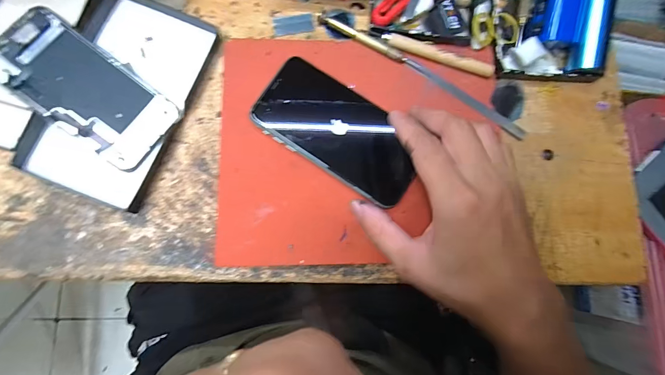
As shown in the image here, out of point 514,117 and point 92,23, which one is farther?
point 514,117

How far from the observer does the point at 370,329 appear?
0.420 meters

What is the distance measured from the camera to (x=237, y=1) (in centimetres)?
31.5

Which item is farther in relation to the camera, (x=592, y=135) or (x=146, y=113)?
(x=592, y=135)

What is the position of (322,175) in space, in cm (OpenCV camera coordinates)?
(-0.9, -1.0, 28.7)

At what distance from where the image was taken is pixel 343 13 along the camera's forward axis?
0.324 metres

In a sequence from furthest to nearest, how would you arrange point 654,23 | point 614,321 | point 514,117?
1. point 654,23
2. point 614,321
3. point 514,117

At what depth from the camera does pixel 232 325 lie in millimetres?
423

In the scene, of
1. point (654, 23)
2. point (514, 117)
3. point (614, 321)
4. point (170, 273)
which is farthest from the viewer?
point (654, 23)

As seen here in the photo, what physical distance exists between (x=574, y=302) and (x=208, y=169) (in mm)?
478

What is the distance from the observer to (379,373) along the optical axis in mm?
385

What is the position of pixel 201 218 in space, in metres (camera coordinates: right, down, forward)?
(-0.110, 0.026, 0.278)

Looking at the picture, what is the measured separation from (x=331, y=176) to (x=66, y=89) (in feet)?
0.748

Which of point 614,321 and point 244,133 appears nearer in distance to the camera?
point 244,133

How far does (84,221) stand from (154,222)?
55 millimetres

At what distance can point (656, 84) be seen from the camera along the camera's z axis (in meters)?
0.481

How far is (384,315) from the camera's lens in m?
0.436

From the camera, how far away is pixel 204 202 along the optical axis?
28.1cm

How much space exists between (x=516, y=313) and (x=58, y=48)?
391 millimetres

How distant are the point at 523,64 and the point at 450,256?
8.48 inches

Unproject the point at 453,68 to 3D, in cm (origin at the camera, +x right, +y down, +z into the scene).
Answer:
(11.1, -11.1, 32.1)

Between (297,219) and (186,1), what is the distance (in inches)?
9.01

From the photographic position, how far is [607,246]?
0.320 meters
